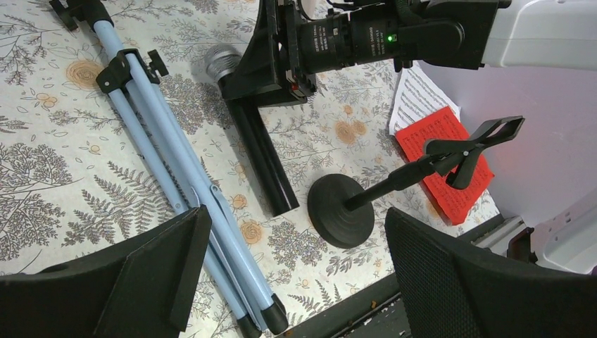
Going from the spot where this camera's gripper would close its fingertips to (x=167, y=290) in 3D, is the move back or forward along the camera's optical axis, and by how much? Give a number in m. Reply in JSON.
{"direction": "back", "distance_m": 0.047}

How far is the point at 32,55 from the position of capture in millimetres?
314

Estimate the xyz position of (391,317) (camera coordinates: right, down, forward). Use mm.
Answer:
(123, 197, 407)

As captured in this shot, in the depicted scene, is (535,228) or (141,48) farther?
(535,228)

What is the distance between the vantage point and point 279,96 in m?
0.387

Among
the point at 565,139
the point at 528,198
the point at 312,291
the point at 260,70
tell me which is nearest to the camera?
the point at 260,70

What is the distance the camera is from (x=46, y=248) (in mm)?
256

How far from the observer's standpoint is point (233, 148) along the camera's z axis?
39.2 cm

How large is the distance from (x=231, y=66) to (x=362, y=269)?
31.8 centimetres

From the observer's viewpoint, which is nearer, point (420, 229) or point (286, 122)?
point (420, 229)

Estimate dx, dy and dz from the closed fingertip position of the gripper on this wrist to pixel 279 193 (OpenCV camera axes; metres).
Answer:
(-0.022, 0.006, 0.209)

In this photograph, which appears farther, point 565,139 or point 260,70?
point 565,139

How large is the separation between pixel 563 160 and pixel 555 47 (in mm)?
536

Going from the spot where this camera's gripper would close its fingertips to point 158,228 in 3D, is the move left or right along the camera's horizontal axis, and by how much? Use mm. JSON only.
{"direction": "left", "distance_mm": 50}

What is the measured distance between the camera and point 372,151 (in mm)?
534

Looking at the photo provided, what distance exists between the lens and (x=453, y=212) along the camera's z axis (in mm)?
565

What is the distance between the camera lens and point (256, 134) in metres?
0.368

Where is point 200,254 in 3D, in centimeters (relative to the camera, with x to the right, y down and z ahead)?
(-4.5, 3.7, 13.5)

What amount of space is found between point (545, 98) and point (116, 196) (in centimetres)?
81.8

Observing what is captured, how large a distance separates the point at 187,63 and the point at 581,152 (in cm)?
77.1

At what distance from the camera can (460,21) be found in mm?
259

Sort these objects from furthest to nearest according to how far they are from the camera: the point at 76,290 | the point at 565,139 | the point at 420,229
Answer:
the point at 565,139
the point at 420,229
the point at 76,290

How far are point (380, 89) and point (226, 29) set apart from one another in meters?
0.331

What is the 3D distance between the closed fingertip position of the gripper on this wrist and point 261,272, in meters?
0.200

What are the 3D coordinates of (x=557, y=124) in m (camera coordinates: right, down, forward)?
(0.551, -0.103, 0.641)

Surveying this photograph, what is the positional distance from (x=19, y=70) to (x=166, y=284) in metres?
0.342

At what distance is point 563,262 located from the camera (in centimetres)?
37.6
